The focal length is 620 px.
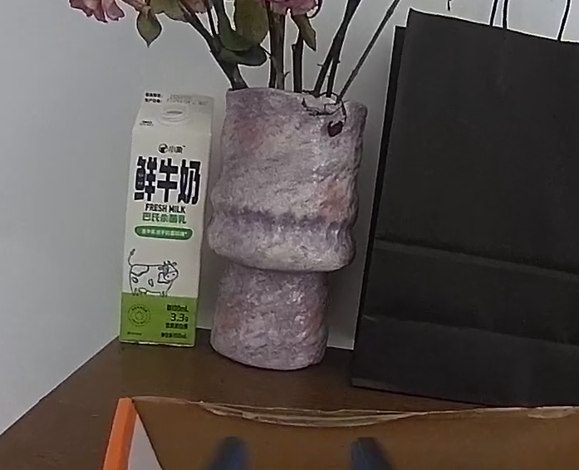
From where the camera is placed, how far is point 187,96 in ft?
1.866

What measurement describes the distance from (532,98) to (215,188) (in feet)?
0.938

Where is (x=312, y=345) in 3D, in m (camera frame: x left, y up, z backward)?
(-0.021, -0.100, -0.559)

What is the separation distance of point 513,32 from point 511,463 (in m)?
0.356

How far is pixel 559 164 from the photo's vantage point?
19.28 inches

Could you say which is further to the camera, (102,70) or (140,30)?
(102,70)

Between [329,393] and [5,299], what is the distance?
42.2 cm

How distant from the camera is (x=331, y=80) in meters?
0.496

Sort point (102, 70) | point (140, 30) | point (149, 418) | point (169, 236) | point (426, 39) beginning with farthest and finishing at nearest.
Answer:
point (102, 70) > point (169, 236) > point (426, 39) > point (140, 30) > point (149, 418)

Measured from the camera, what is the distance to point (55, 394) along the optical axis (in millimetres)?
438

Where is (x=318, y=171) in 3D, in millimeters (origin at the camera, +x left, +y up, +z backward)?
(-24, 52, -508)

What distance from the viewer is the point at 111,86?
0.639 m

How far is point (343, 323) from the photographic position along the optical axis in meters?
0.601

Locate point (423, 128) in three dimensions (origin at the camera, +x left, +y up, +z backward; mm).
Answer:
(-110, 90, -504)

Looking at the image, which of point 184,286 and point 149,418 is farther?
point 184,286

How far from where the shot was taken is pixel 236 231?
20.51 inches

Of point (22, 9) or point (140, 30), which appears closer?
point (140, 30)

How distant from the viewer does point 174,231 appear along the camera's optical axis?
0.554m

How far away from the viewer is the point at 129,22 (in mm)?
627

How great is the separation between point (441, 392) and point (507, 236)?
0.147 meters

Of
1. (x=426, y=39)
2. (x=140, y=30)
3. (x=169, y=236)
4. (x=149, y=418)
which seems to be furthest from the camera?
(x=169, y=236)

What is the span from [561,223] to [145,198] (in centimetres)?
36.3

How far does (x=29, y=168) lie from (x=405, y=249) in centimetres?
43.2
